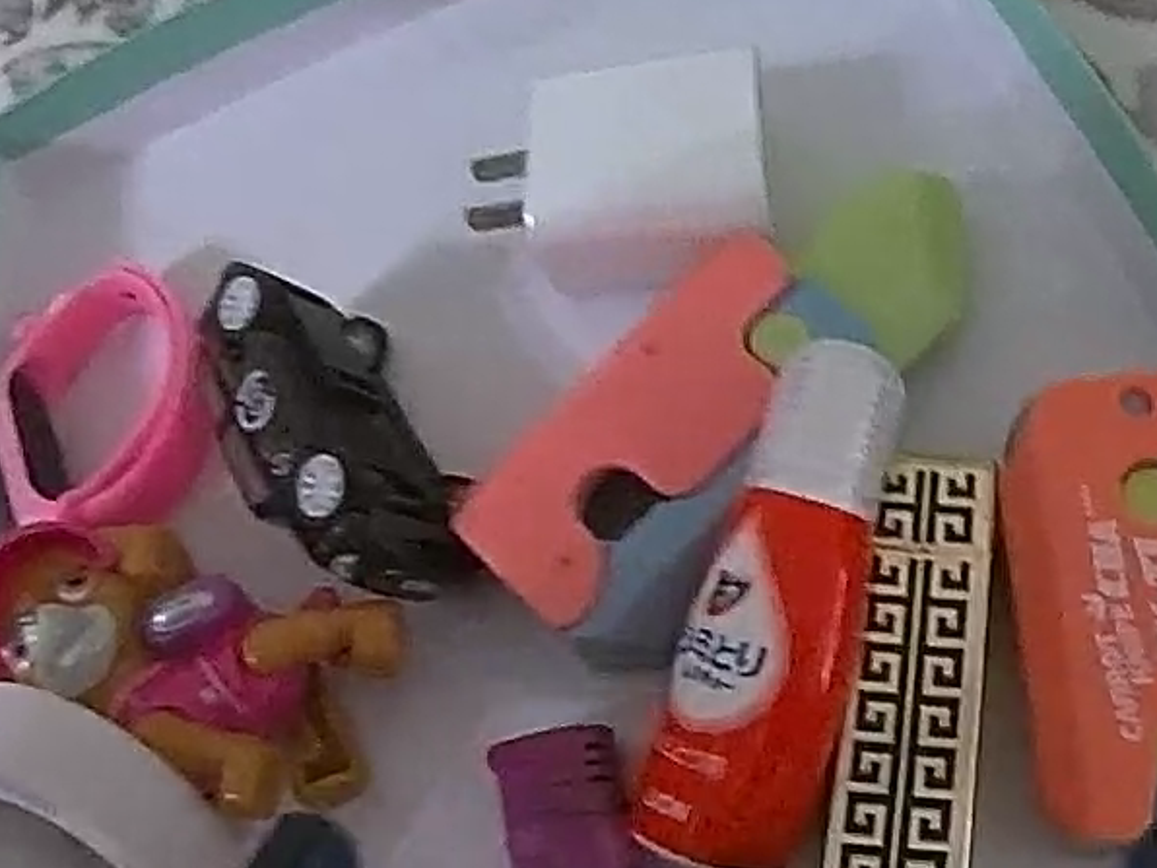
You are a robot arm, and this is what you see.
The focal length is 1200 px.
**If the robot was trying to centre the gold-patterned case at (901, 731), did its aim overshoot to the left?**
yes

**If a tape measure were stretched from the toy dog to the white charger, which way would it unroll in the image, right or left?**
right

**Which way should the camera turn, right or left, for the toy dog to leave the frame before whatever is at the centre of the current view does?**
right

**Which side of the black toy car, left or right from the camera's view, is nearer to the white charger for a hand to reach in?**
right

